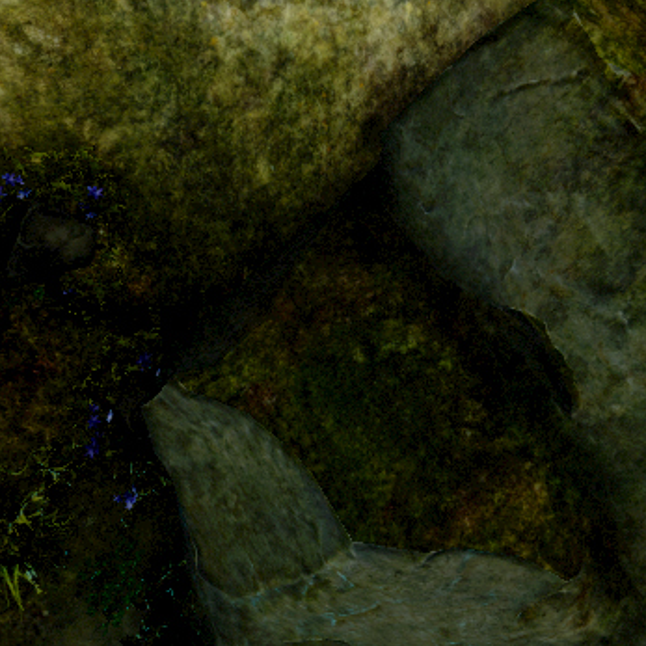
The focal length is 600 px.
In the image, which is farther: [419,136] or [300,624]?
[300,624]

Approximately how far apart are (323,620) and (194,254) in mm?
3060

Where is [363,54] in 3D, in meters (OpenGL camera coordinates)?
(0.36, 2.36, -4.91)

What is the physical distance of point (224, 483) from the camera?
4.88 meters

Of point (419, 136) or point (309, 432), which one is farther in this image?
point (419, 136)

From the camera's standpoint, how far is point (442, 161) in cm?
460

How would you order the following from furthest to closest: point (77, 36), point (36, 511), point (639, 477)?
point (36, 511) > point (77, 36) > point (639, 477)

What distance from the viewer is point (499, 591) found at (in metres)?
4.28

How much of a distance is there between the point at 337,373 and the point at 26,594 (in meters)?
2.90

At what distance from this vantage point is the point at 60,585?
5.13 meters

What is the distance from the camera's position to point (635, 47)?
3.74 m

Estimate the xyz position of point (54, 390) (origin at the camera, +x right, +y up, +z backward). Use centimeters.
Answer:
(-206, -47, -473)

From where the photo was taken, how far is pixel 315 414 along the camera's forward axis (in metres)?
4.33

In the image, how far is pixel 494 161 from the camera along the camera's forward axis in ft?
13.8

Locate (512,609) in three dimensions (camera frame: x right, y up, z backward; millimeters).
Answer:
(1284, -1881, -4403)

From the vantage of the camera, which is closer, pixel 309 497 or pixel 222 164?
pixel 309 497

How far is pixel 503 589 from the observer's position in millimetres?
4259

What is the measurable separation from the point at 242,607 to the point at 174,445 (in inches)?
60.5

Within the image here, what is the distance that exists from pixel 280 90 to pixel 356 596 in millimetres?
3989

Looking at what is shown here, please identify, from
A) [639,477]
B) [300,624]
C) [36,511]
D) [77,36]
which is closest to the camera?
[639,477]

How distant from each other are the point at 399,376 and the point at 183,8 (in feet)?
11.5

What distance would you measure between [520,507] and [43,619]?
3.76 meters

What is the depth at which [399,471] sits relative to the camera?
13.6 ft
